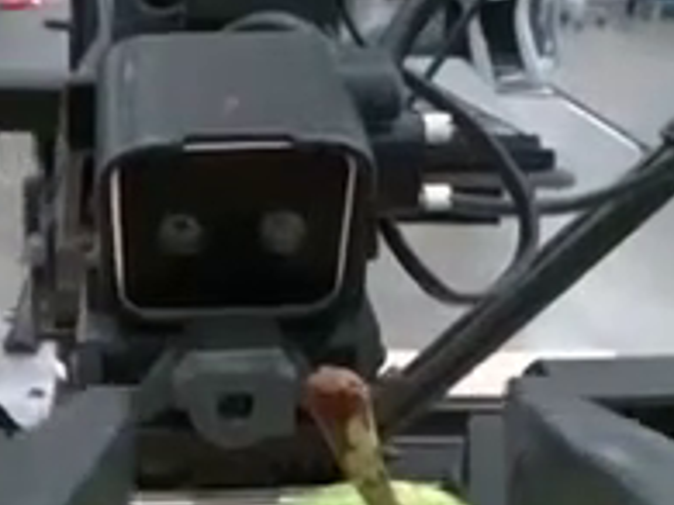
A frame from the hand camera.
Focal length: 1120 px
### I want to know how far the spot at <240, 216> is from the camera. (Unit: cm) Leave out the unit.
20.1

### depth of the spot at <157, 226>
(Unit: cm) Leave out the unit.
19.9

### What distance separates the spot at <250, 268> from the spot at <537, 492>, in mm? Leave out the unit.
118

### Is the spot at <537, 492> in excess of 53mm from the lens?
yes

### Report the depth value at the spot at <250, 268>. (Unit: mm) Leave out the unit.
210

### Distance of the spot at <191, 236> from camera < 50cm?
yes

